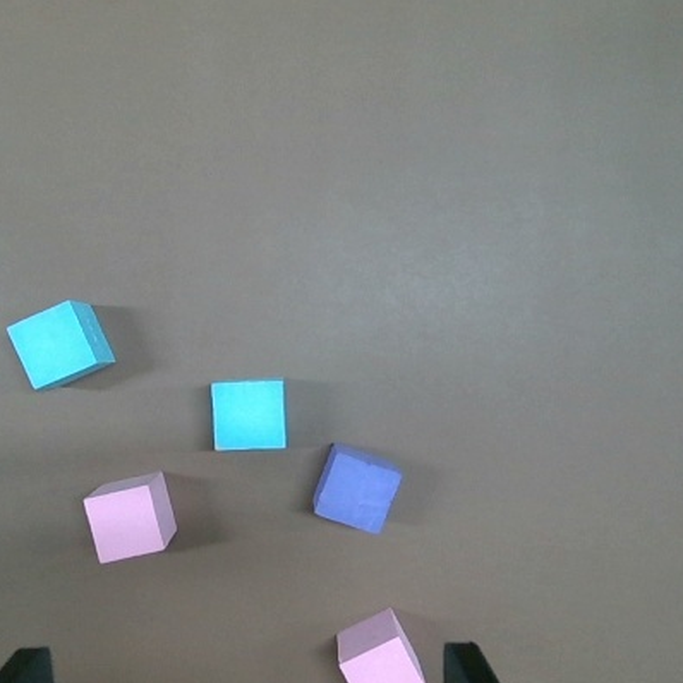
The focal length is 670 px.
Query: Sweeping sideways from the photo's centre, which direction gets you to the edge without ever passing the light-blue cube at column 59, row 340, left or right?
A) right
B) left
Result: A
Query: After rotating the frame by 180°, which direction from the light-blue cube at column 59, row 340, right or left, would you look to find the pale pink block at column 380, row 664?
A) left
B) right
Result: A
